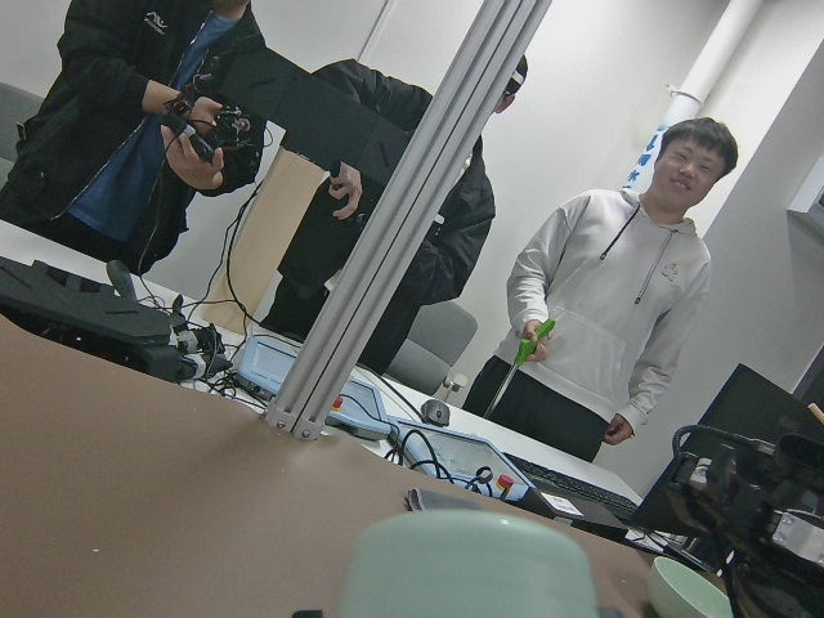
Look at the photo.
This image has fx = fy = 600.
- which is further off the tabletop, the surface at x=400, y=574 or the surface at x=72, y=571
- The surface at x=400, y=574
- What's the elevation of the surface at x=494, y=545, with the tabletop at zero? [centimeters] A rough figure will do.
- About 24 cm
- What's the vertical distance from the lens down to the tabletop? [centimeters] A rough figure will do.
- About 31 cm
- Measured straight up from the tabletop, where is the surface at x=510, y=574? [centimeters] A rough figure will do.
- About 23 cm
